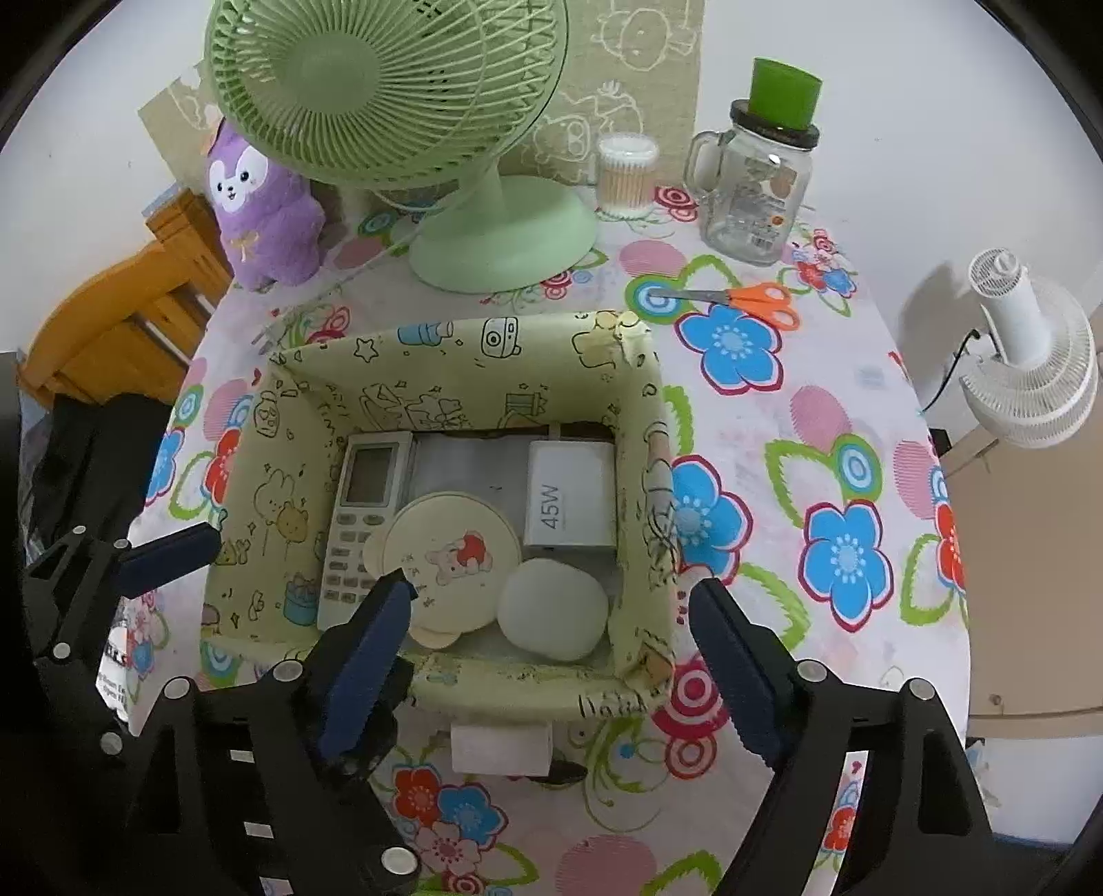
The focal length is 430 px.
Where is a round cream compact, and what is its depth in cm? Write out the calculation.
Position in the image: (453, 546)
Edges: (424, 495), (481, 626)
Apparent size = √((481 − 424)² + (626 − 495)²) = 143 px
Actual size ≈ 7.2 cm
Depth = focal length × actual size ÷ apparent size = 430 × 7.2 ÷ 143 = 21.7 cm
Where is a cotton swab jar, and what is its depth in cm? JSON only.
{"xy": [626, 156], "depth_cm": 28.3}
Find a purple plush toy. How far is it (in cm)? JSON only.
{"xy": [269, 216], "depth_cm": 28.2}
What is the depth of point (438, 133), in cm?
16.1
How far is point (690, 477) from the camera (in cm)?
24.3
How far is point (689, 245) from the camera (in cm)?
32.4
